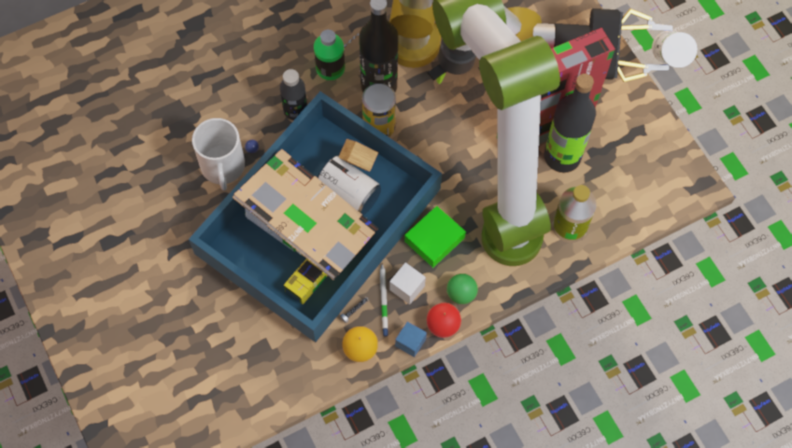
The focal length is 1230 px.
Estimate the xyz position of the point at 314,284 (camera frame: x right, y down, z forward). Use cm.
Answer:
(-15.5, 11.4, 232.4)

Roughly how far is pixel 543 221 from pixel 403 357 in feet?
1.195

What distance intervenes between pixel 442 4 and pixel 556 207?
547 mm

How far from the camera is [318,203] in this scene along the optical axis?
233.4 centimetres

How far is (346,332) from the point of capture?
7.475 ft

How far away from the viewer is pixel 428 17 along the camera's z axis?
2.399m

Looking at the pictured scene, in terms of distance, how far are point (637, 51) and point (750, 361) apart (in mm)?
950

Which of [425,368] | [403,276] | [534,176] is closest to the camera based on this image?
[534,176]

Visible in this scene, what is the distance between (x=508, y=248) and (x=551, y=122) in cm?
28.7

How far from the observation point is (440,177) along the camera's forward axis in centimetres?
238.5

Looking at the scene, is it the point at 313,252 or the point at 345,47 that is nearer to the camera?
the point at 313,252

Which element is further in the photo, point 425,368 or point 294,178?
point 425,368

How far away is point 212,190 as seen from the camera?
8.000 feet

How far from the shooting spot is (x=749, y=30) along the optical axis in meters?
3.559

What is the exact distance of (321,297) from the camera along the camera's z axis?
7.705ft

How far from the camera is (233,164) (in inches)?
94.03

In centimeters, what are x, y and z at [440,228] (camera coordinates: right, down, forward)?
(8.6, 0.8, 237.3)

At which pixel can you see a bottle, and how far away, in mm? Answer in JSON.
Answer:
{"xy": [573, 214], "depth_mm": 2292}
